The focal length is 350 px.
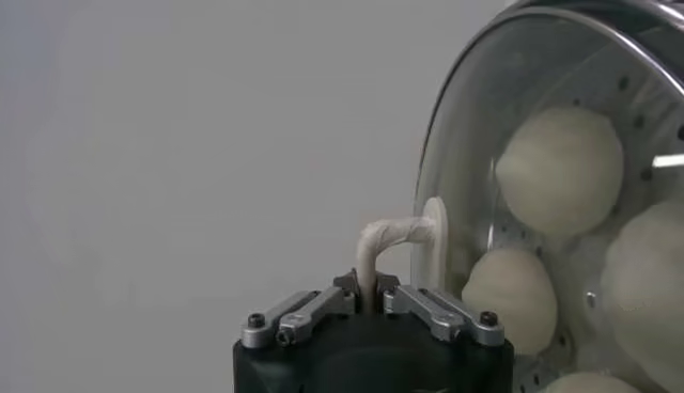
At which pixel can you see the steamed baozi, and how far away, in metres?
(560, 169), 0.188 metres

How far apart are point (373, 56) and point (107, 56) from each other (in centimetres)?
34.0

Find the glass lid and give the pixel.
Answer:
[470,139]

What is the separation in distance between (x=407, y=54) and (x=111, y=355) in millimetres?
551

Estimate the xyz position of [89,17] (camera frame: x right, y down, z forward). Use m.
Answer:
(-0.322, -0.227, 0.439)

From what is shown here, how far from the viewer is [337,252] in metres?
0.47

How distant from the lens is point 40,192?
44.0cm

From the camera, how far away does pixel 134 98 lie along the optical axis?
1.456 ft

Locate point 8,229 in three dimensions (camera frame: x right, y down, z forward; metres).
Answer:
(-0.423, 0.039, 0.439)

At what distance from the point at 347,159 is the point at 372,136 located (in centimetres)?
4.5

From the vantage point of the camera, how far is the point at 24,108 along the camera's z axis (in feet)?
1.43

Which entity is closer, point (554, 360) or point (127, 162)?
point (554, 360)

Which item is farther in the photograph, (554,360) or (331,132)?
(331,132)

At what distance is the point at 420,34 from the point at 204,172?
336 mm

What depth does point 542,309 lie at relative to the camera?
0.725 feet

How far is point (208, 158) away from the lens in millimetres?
452

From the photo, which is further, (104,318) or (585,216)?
(104,318)

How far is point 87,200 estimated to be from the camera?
444mm

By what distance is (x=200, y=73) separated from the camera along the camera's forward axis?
44.8cm
